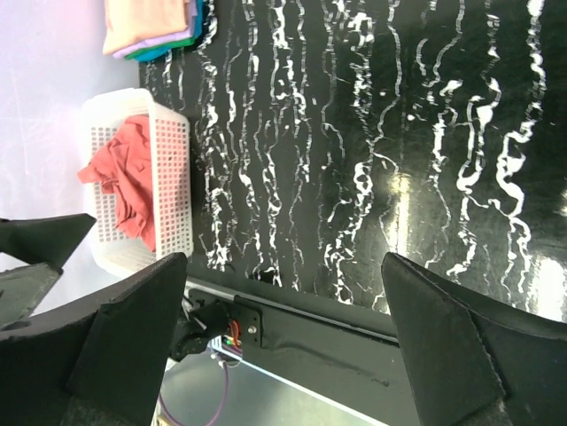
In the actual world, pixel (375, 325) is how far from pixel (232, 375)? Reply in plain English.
0.345 metres
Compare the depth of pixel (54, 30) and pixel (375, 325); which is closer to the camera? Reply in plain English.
I'd say pixel (375, 325).
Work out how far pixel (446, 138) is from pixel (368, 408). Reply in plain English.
Estimated: 0.389 metres.
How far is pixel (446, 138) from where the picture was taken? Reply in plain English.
Approximately 0.398 metres.
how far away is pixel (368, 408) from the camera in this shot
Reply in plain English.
It's 0.500 metres away.
